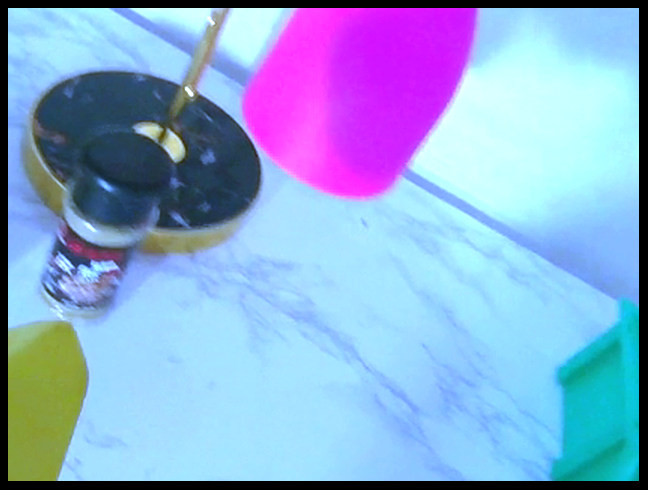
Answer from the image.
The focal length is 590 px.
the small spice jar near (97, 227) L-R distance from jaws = Left 0.124 m
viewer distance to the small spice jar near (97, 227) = 0.256 m
